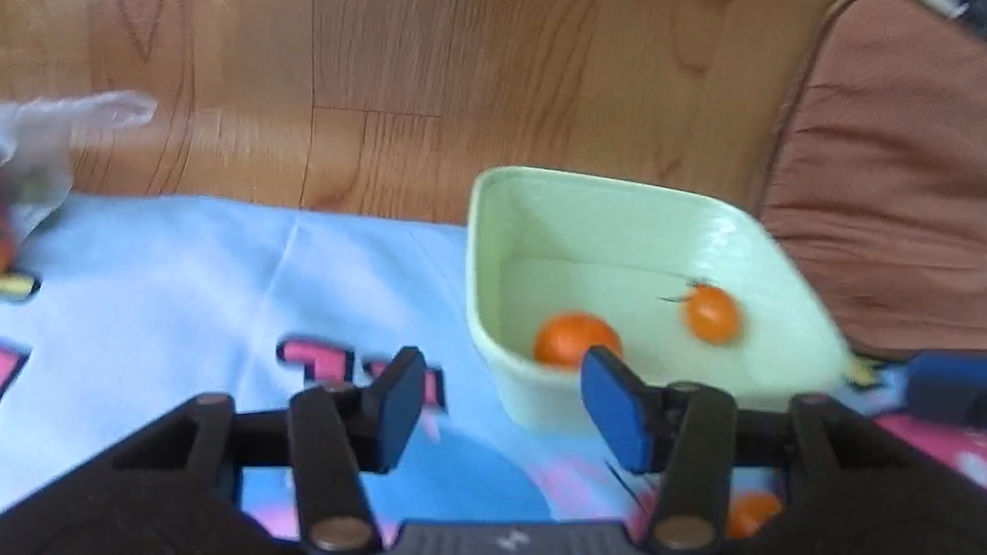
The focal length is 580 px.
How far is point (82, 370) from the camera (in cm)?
20.4
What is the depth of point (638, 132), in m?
0.41
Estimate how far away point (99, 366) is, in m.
0.21
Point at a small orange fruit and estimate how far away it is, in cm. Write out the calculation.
Pixel: (568, 335)
Edges: (535, 339), (620, 339)
Apparent size = 620 - 535 = 85 px
True size ≈ 3.8 cm
Distance = focal length * true size / apparent size = 580 * 3.8 / 85 = 25.9 cm
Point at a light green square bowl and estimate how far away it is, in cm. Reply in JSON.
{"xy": [551, 240], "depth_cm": 35.2}
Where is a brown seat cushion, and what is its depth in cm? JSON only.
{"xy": [910, 135], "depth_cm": 40.1}
